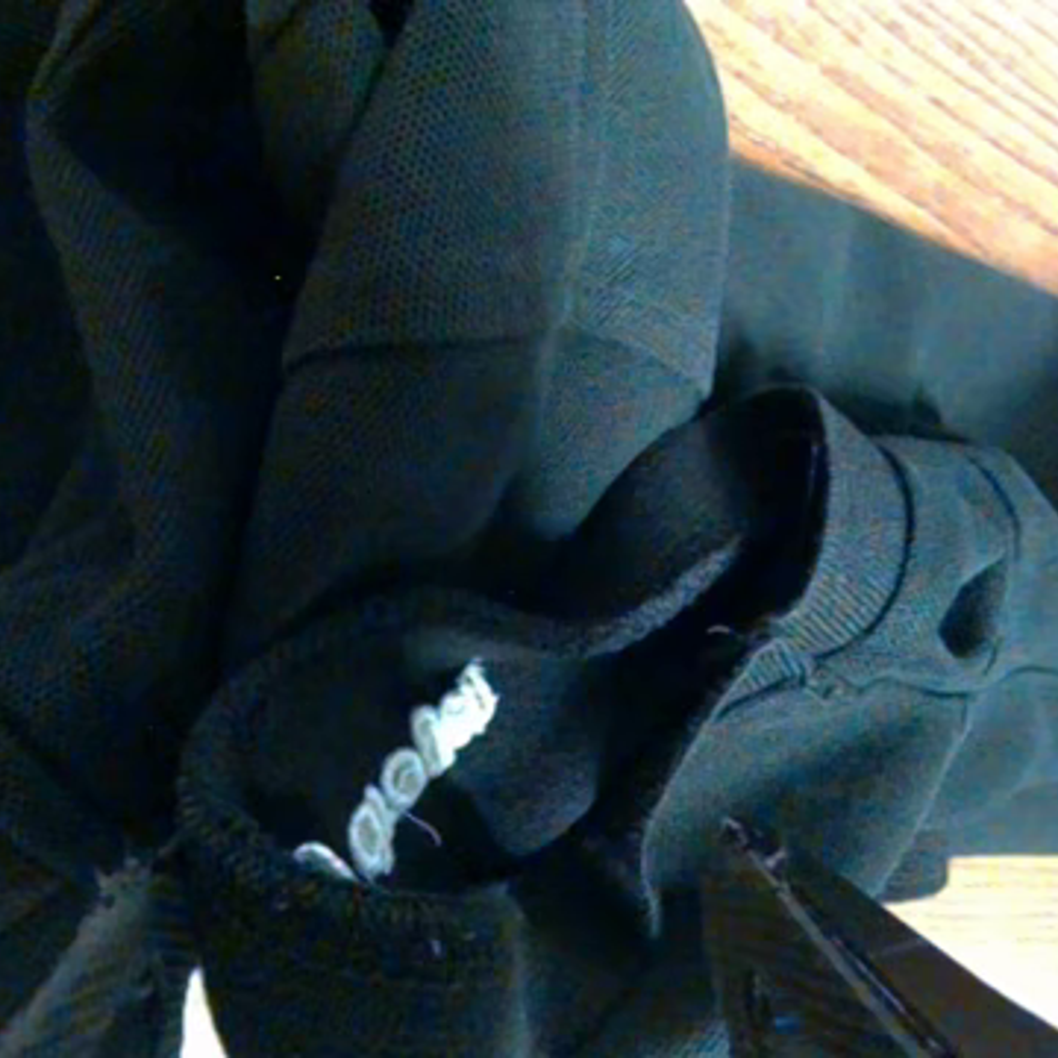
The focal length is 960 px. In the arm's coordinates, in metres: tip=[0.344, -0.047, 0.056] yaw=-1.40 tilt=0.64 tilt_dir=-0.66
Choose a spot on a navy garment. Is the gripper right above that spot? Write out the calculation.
Navy garment: at (163, 368)
Going straight down, the gripper lands at: (445, 867)
Gap right in the picture ~ -0.019 m
Gap up in the picture ~ 0.052 m
Picture right, in the arm's axes = (cos(yaw), sin(yaw)) = (cos(-1.40), sin(-1.40)) = (0.170, -0.985)
Picture up, in the arm's axes = (-sin(yaw), cos(yaw)) = (0.985, 0.170)
Move = gap right * picture right + gap up * picture up = -0.019 * (0.170, -0.985) + 0.052 * (0.985, 0.170) = (0.048, 0.028) m
Target = tip + move = (0.344, -0.047) + (0.048, 0.028) = (0.392, -0.019) m
Distance to move = sqrt(0.048**2 + 0.028**2) = 0.056 m
Lined up (within 0.02 m)? 0.056 >= 0.02, so no
